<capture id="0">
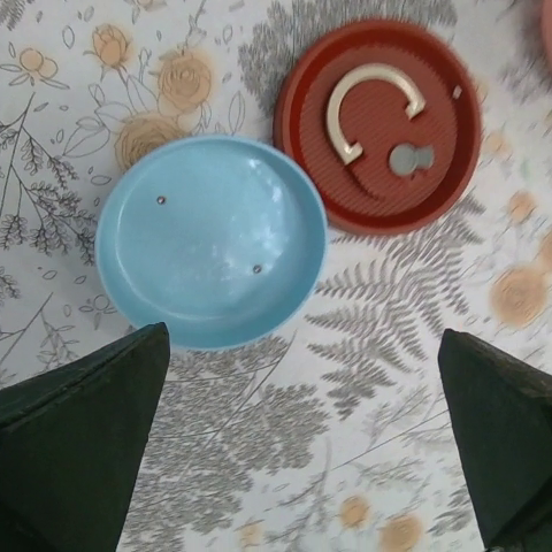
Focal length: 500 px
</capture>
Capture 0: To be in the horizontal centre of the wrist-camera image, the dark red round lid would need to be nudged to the left.
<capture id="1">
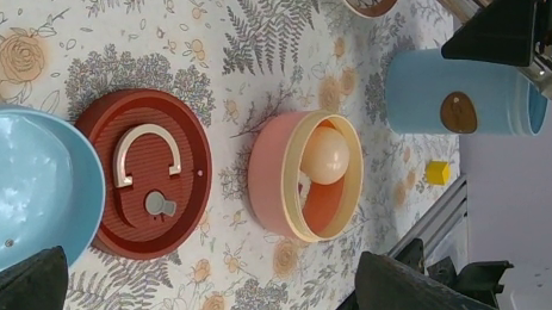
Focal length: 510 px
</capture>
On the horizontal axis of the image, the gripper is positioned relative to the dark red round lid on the right.
